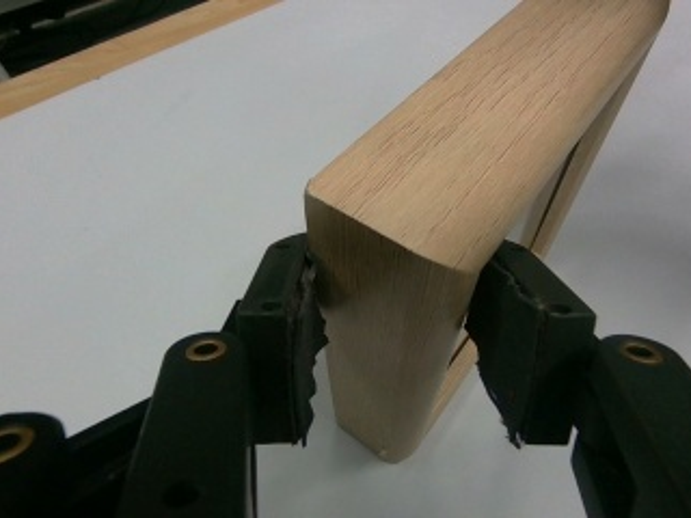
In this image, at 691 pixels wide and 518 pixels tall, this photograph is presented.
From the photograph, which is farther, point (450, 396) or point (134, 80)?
point (134, 80)

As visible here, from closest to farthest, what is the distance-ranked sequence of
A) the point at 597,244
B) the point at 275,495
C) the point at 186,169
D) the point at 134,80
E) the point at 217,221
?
1. the point at 275,495
2. the point at 597,244
3. the point at 217,221
4. the point at 186,169
5. the point at 134,80

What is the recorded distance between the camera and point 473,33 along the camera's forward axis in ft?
1.156

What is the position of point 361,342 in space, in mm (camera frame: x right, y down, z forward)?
(3, 17, 98)

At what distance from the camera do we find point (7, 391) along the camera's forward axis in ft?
0.627

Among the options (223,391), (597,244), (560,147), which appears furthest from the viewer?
(597,244)

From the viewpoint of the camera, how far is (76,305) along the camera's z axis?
21.6 cm

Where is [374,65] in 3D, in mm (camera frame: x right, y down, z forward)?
(21, -137, 331)

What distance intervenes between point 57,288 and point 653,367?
0.787ft

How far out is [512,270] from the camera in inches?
3.08

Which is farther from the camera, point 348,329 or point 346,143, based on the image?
point 346,143

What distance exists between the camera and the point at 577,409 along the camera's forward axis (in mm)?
69

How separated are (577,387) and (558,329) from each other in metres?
0.010

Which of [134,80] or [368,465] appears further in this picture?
[134,80]

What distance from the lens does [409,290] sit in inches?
2.95

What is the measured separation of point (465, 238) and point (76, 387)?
18.4 centimetres

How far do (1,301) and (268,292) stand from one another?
0.675 ft

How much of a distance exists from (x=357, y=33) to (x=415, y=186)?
0.332 meters

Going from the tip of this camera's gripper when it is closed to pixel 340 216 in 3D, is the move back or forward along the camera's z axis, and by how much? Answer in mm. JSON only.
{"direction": "back", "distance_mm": 39}

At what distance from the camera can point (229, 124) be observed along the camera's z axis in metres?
0.296

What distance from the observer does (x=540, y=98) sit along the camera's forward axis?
0.087m

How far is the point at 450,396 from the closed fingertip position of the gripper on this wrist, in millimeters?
84

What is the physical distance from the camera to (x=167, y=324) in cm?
20.7

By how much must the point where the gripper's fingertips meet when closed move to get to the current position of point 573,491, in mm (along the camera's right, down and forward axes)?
(65, 76, 43)

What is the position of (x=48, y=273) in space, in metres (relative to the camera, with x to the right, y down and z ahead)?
(-0.145, 0.007, 0.229)

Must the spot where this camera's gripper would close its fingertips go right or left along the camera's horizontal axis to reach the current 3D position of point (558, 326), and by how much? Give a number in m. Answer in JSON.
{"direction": "right", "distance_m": 0.019}

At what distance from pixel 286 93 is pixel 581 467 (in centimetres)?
29.3
